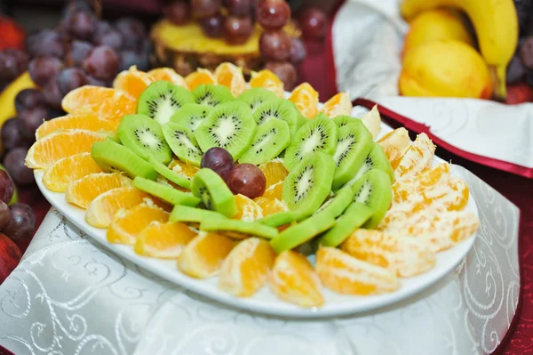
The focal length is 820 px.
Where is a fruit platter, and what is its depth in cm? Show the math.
Position in the image: (253, 191)
Endpoints: (36, 141), (473, 238)
Size in the image = sqrt((473 - 36)**2 + (238 - 141)**2) = 448 px
True size ~ 31.9 cm
Depth = focal length * true size / size in the image = 820 * 31.9 / 448 = 58.4 cm
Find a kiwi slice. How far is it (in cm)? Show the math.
Position in the image: (238, 228)
Endpoints: (200, 223), (277, 232)
Size in the image = sqrt((277 - 200)**2 + (232 - 223)**2) = 78 px
True size ~ 5.1 cm
Depth = focal length * true size / size in the image = 820 * 5.1 / 78 = 53.6 cm
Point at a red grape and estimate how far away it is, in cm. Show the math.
Position in the image: (247, 181)
Endpoints: (227, 174), (266, 186)
Size in the image = sqrt((266 - 227)**2 + (186 - 174)**2) = 41 px
True size ~ 2.9 cm
Depth = focal length * true size / size in the image = 820 * 2.9 / 41 = 58.0 cm
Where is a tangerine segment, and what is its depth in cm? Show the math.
Position in the image: (390, 252)
Endpoints: (345, 240), (434, 262)
Size in the image = sqrt((434 - 345)**2 + (262 - 240)**2) = 92 px
True size ~ 6.0 cm
Depth = focal length * true size / size in the image = 820 * 6.0 / 92 = 53.5 cm
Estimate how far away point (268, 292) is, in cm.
52.3
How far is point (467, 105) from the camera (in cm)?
80.8
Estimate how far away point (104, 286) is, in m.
0.579
